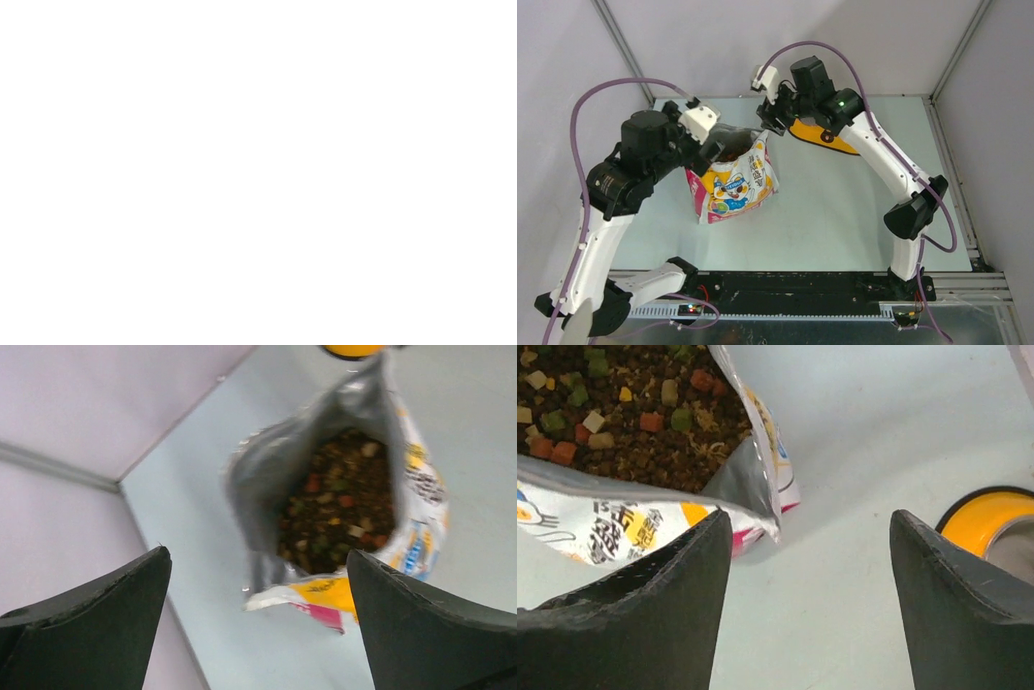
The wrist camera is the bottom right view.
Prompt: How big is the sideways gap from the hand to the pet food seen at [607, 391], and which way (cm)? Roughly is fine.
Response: Estimate: 14 centimeters left.

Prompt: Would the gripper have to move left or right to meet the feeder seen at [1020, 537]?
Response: Hmm, right.

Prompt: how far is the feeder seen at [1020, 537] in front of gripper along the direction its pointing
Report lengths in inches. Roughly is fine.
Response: 7 inches.

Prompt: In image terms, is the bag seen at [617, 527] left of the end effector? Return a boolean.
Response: True

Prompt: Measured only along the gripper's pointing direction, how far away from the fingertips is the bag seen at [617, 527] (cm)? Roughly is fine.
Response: About 5 centimeters.

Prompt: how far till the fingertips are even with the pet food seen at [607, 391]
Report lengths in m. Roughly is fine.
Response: Roughly 0.16 meters ahead of the tips.

